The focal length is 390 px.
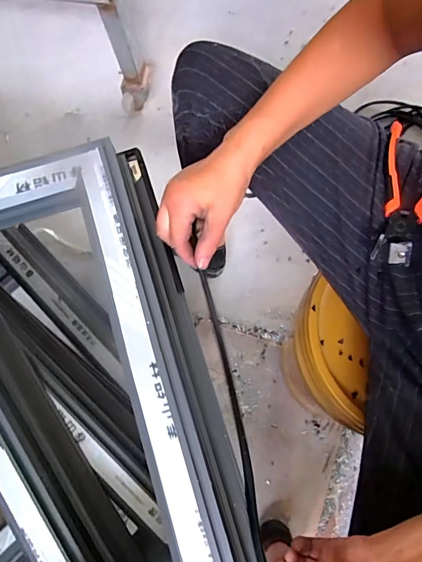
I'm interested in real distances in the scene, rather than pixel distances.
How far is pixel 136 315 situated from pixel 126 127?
847 mm

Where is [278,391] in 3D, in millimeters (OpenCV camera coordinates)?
(152, 249, 860)

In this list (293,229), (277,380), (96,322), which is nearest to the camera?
(293,229)

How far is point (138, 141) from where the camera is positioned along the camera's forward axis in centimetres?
107.2

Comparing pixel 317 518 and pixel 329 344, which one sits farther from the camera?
pixel 317 518

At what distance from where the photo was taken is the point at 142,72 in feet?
3.339

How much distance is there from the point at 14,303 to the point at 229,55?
475 mm

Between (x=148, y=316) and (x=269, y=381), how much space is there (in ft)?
1.838

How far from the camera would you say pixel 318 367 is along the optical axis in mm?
531

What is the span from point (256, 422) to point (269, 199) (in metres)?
0.538

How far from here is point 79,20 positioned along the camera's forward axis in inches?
47.37

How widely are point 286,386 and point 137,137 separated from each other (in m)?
0.743

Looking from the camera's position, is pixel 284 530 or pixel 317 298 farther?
pixel 284 530

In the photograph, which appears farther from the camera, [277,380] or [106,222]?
[277,380]

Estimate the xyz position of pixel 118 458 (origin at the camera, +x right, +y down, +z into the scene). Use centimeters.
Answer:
(-11.7, 22.8, 50.4)

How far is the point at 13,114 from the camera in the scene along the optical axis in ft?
3.579

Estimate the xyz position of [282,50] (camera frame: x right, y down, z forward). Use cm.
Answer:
(20.6, -65.2, 113.7)

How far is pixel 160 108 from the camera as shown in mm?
1098

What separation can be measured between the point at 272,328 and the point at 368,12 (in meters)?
0.649

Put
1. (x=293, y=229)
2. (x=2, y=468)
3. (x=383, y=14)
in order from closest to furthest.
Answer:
1. (x=383, y=14)
2. (x=2, y=468)
3. (x=293, y=229)

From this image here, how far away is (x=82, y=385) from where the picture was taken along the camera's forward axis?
603mm

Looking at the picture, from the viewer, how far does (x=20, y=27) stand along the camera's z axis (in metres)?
1.228

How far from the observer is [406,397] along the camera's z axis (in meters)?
0.424
